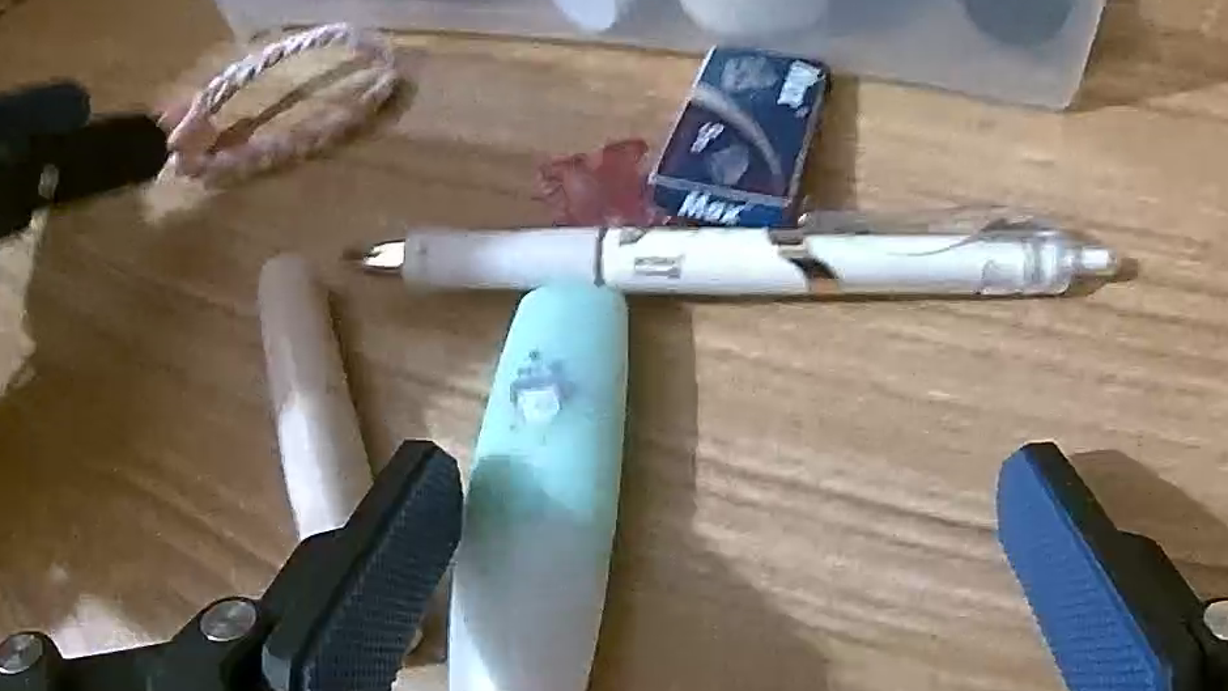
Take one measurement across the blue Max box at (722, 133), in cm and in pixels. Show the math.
Real size ≈ 2.7 cm
Edges: (676, 122), (806, 155)
Apparent size = √((806 − 676)² + (155 − 122)²) = 134 px
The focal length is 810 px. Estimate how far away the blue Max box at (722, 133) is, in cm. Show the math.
Distance from the camera = focal length × real size ÷ apparent size = 810 × 2.7 ÷ 134 = 16.3 cm
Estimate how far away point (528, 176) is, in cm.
17.4
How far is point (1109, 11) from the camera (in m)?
0.19
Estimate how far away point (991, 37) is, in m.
0.16
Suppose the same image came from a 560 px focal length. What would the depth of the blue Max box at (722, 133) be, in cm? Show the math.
Distance from the camera = focal length × real size ÷ apparent size = 560 × 2.7 ÷ 134 = 11.3 cm
